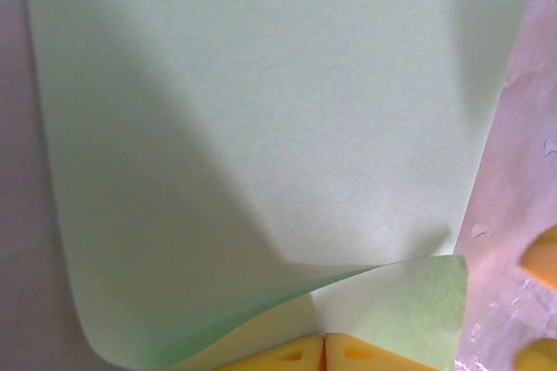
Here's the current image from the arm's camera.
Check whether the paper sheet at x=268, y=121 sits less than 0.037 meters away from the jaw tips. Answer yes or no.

no

